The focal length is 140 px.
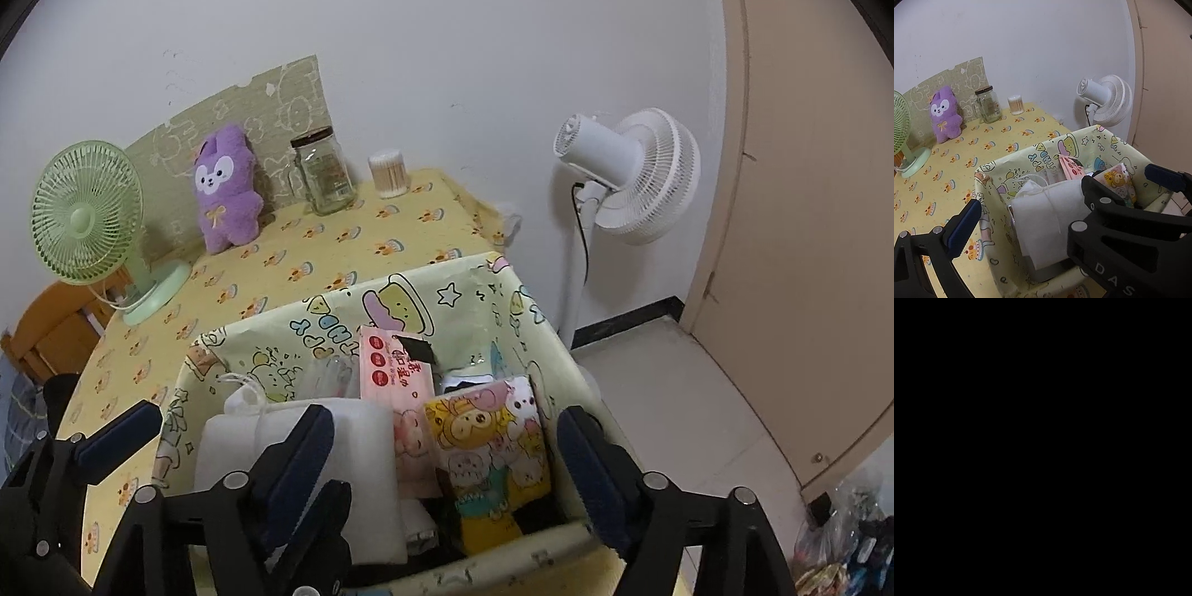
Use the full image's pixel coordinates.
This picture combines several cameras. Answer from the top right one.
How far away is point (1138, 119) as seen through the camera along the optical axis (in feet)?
3.184

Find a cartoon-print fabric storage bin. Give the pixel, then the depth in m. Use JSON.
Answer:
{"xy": [1027, 158], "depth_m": 0.179}

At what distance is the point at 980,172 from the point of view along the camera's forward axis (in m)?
0.158

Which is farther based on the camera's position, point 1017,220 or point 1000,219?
point 1000,219

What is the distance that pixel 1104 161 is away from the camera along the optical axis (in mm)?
210

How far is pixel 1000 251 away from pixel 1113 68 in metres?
1.069

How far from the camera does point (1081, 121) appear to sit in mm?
886

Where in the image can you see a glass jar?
(988, 105)

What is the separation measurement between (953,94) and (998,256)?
60.6cm

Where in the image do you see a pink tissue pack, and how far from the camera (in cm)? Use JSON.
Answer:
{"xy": [1070, 167], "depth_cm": 17.5}

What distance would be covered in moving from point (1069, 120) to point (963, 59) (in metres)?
0.673

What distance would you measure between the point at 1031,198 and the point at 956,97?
60.3 centimetres

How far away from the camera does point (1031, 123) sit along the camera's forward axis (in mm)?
467

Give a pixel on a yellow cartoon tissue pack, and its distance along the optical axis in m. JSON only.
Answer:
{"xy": [1119, 181], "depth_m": 0.142}

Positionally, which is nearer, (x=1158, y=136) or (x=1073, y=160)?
(x=1073, y=160)

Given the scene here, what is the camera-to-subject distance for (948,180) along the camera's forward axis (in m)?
0.293

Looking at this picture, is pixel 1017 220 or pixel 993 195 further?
pixel 993 195

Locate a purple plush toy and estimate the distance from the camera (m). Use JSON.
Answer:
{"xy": [944, 114], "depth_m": 0.435}

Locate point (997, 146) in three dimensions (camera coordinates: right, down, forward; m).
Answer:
(-0.127, -0.007, 0.380)

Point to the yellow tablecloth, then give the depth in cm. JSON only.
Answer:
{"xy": [949, 160], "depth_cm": 36.3}

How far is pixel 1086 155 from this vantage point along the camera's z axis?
22.5cm

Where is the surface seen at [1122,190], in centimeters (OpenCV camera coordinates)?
(9.2, 4.6, 13.8)

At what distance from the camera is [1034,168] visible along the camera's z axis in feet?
0.623
